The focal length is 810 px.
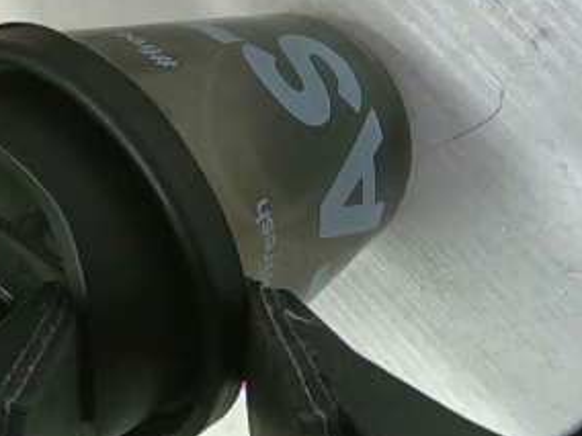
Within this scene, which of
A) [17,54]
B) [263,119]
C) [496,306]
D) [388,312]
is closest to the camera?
[17,54]

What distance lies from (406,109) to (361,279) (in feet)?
0.178

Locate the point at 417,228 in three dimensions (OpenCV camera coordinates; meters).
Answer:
(0.033, 0.002, 0.221)

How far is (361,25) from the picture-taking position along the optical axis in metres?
0.209

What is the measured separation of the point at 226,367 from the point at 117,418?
0.020 meters

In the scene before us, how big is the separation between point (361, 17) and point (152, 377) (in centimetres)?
11.4

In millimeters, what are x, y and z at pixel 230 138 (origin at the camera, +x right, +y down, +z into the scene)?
(-11, -15, 148)

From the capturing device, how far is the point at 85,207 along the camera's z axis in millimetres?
125

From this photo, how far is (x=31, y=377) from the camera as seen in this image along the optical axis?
0.310ft

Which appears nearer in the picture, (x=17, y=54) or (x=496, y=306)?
(x=17, y=54)

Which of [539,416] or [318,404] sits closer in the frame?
[318,404]

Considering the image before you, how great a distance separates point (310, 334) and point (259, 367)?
20mm

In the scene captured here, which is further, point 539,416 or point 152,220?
point 539,416

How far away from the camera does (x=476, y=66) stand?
19.5cm

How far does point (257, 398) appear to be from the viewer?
137 millimetres

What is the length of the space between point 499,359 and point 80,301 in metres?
0.131

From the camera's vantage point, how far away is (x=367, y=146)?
0.627 feet

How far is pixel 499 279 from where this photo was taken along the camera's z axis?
21.2 centimetres

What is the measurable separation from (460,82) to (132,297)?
0.106m

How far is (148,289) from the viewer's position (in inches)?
5.11

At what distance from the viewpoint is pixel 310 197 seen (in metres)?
0.167

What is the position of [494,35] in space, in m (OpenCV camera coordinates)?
(0.046, -0.042, 0.190)

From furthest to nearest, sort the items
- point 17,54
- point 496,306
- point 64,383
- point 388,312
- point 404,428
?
point 388,312 > point 496,306 > point 17,54 > point 64,383 > point 404,428
